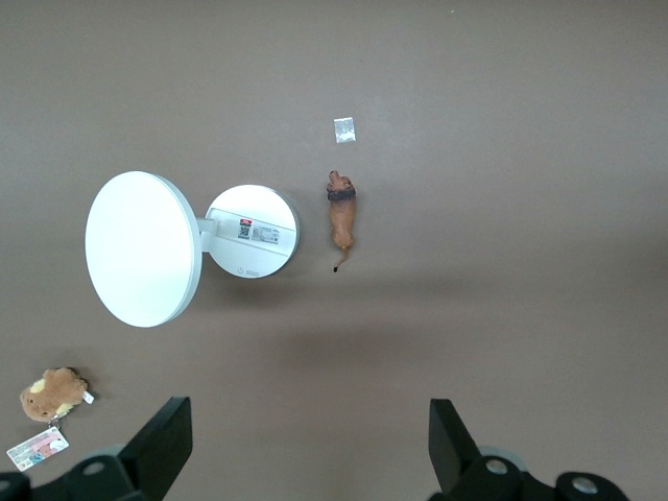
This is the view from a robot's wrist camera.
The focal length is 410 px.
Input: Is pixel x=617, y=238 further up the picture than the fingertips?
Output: Yes.
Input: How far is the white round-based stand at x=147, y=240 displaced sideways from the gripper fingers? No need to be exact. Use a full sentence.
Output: The side-to-side move that centers the gripper on the white round-based stand at x=147, y=240 is 13 cm left.
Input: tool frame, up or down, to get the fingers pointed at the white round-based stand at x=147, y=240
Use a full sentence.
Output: To aim directly at the white round-based stand at x=147, y=240, the end effector must shift, in its own frame, up.
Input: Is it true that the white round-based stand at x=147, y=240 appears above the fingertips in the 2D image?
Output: Yes.
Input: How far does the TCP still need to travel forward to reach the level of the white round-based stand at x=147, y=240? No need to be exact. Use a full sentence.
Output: The axial distance from the jaws to the white round-based stand at x=147, y=240 is 14 cm.
